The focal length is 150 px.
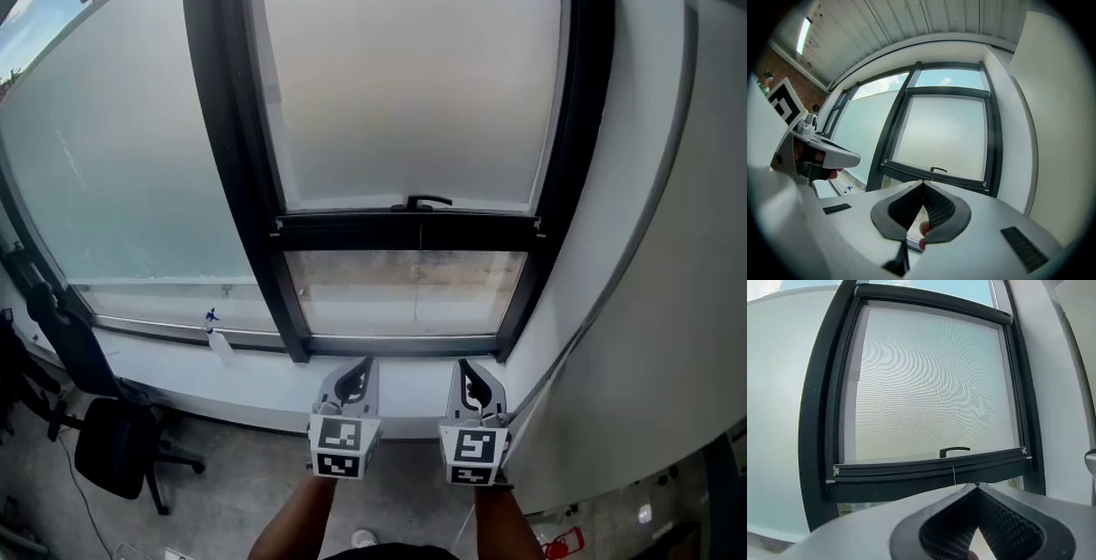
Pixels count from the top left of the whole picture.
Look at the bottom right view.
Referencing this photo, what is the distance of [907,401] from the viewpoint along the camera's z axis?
65.5 centimetres

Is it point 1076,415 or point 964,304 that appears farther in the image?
point 964,304

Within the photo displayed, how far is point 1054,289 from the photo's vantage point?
0.42m

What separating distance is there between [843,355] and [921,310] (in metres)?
0.44

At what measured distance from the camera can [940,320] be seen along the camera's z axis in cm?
73.5

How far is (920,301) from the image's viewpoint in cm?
63.2

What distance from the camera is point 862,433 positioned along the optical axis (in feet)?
2.03

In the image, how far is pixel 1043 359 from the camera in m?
0.52

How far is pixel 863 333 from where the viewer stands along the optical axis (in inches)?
26.57

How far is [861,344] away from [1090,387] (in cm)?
94.5

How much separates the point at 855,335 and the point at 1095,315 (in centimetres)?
96.8

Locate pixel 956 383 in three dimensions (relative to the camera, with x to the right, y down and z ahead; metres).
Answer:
(0.156, -0.171, 0.690)

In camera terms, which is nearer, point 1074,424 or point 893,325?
point 1074,424

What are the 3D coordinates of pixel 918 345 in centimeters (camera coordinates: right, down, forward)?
(-3.2, -35.1, 69.8)

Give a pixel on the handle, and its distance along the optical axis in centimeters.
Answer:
(941, 453), 60.2 centimeters

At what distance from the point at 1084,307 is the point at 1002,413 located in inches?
24.00

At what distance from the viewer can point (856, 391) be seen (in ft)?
2.09
